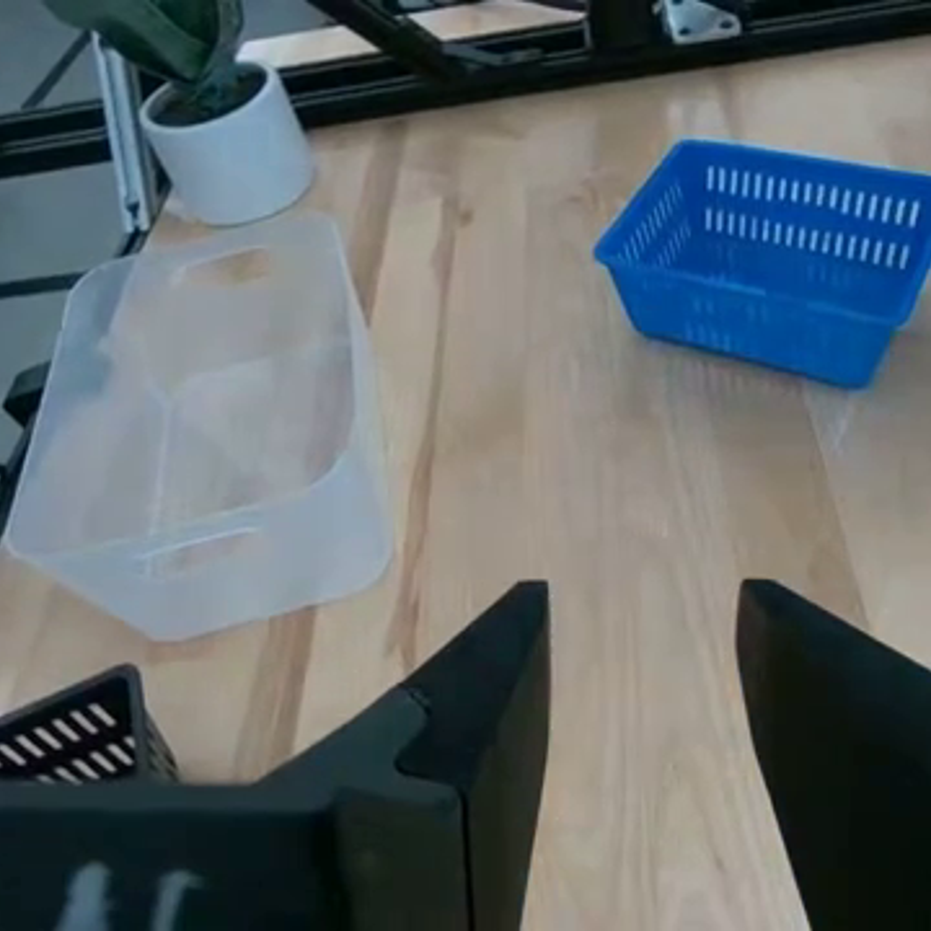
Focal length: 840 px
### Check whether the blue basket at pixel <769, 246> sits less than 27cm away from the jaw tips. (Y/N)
N

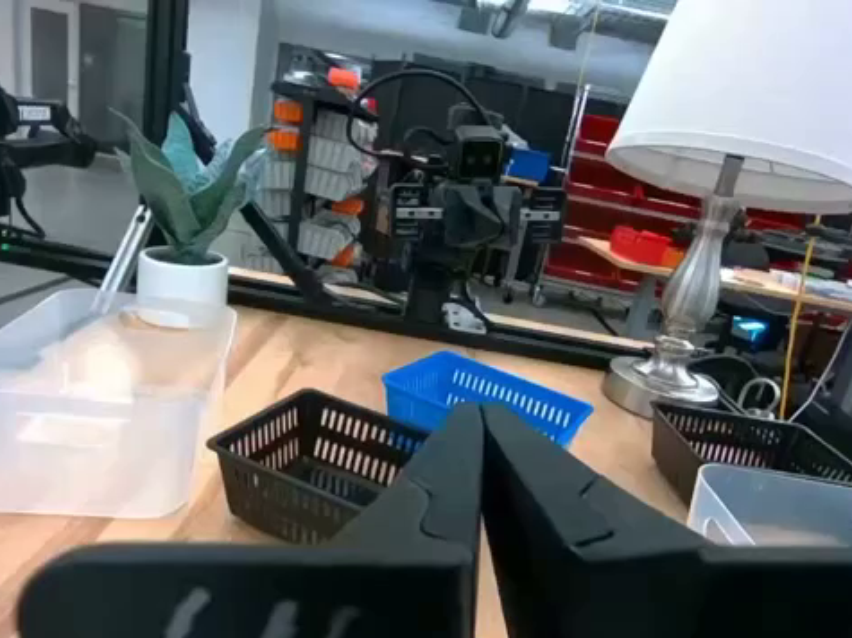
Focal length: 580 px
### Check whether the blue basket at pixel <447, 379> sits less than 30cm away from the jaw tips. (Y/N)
N

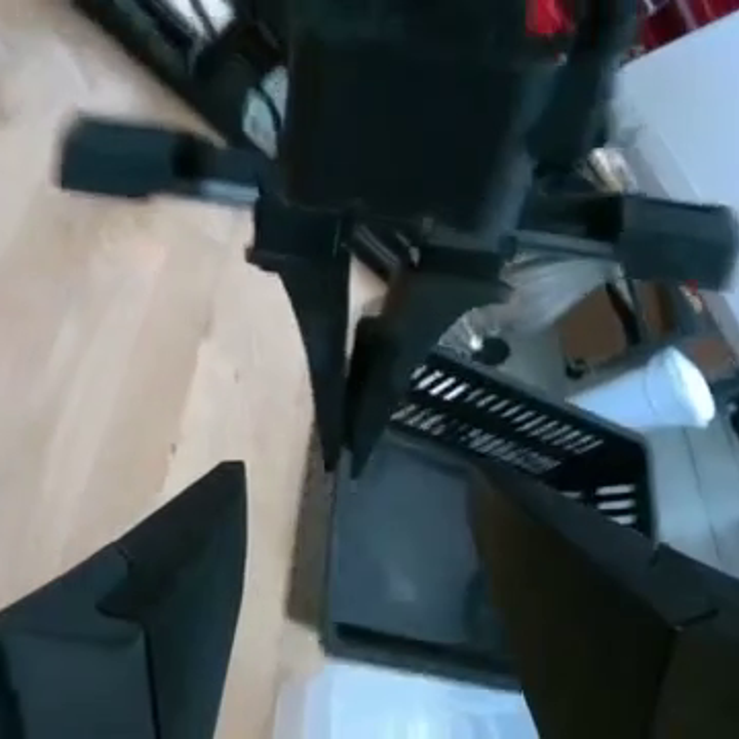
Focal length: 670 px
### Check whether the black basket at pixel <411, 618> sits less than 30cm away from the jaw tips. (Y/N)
Y

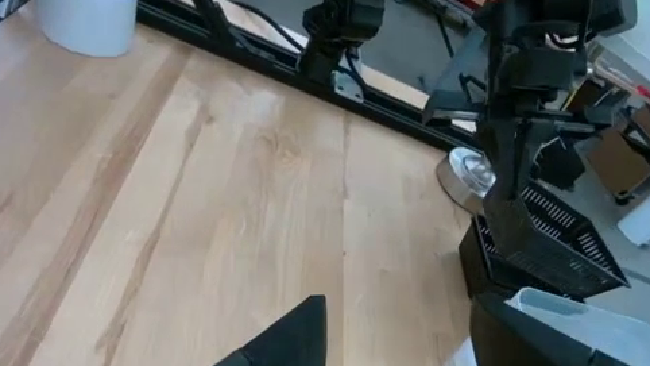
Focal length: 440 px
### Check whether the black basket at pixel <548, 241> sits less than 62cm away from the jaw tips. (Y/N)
Y

